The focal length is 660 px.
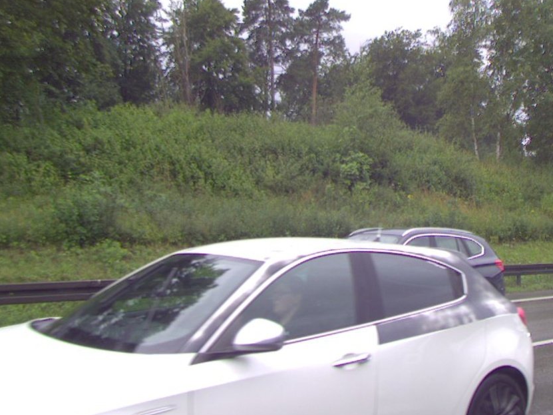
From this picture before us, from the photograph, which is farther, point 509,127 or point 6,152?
point 509,127

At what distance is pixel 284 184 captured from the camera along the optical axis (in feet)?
67.1

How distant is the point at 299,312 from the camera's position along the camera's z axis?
4.52 m

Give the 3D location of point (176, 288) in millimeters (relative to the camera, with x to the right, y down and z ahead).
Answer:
(-635, 498, 4290)

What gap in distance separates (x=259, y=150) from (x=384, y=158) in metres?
5.07

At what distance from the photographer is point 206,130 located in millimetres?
21681

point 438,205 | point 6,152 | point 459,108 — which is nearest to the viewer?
point 6,152

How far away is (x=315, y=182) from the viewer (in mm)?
21178

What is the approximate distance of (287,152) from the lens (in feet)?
72.5

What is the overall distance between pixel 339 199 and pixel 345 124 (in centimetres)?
392

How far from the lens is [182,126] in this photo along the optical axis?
21058 mm

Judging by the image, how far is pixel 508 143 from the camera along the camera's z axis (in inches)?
1398

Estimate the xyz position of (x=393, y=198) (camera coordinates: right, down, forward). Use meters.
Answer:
(3.99, -0.27, 22.21)

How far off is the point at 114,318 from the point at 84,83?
49556mm

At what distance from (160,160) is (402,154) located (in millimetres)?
9964

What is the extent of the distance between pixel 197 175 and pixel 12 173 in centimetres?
484

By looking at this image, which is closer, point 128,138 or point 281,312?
point 281,312

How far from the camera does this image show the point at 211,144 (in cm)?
2067

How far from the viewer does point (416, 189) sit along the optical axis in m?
23.3

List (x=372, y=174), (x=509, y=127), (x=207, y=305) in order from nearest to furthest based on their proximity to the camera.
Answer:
(x=207, y=305)
(x=372, y=174)
(x=509, y=127)

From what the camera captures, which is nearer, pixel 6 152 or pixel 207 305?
pixel 207 305

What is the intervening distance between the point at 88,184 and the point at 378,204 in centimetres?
974

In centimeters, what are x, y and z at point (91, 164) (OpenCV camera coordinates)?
(-476, -107, 1767)
